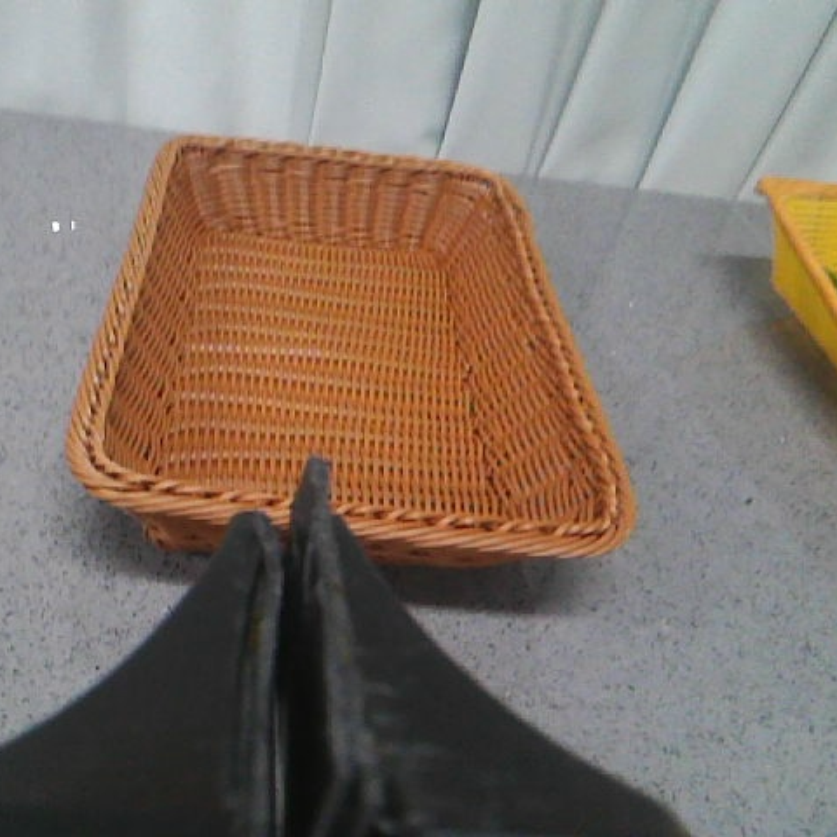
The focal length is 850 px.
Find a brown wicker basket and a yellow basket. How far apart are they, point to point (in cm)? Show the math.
Brown wicker basket: at (347, 306), depth: about 54.9 cm
Yellow basket: at (811, 213), depth: about 63.2 cm
Difference across the image: about 35.3 cm
Depth difference = 63.2 - 54.9 = 8.3 cm
Total distance = sqrt(difference across the image^2 + depth difference^2) = sqrt(35.3^2 + 8.3^2) = 36.3 cm
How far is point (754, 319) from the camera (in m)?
0.63
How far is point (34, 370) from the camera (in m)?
0.48
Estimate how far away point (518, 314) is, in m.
0.49
